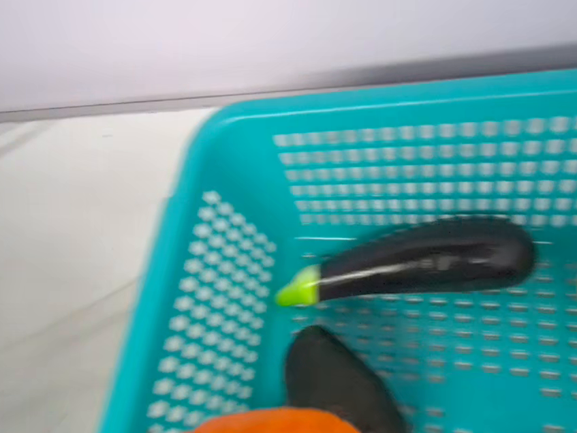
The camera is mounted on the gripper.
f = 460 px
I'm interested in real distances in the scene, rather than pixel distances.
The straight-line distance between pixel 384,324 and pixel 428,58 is 20.9 cm.
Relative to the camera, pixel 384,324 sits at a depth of 30.2 cm.
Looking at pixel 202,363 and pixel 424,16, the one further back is pixel 424,16.
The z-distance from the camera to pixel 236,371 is 28.4 cm.
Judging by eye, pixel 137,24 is 41.6 cm from the camera.
